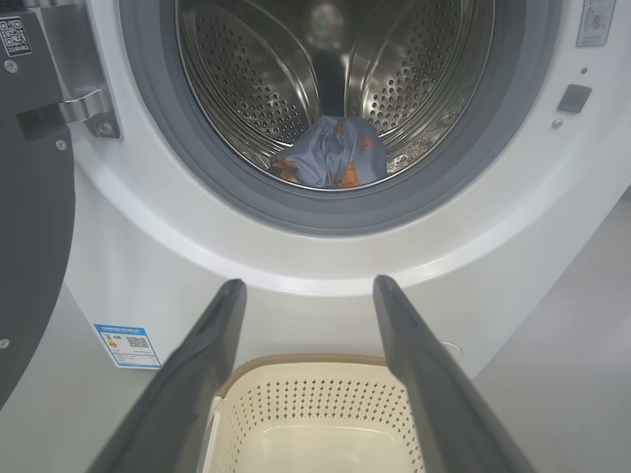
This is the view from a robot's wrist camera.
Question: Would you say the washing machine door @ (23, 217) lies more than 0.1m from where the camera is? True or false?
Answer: true

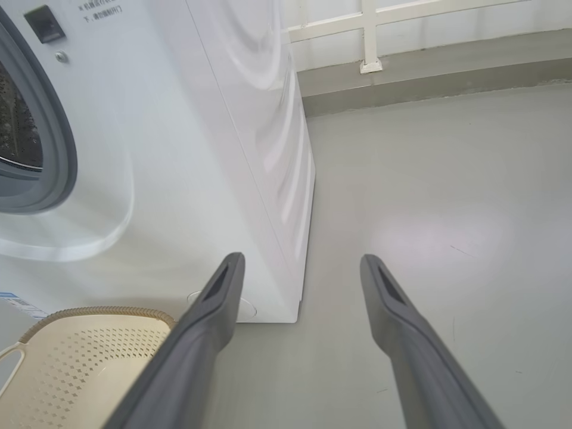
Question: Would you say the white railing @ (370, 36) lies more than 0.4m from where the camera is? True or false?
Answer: true

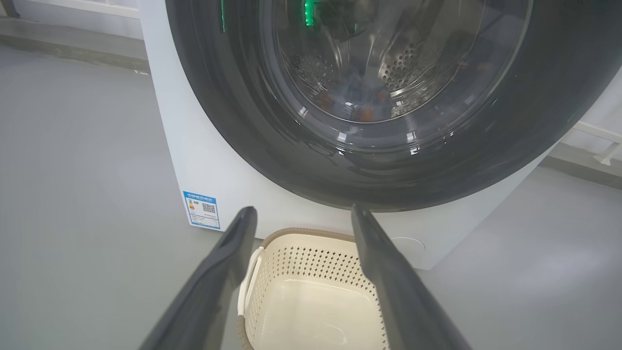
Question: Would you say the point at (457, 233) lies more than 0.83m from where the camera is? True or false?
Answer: false

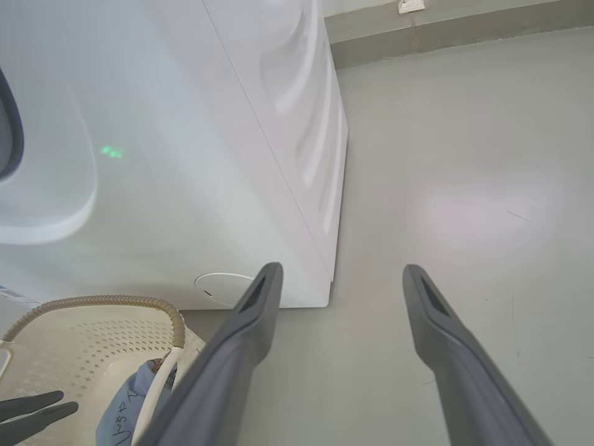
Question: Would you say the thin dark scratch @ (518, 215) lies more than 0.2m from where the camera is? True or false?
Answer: true

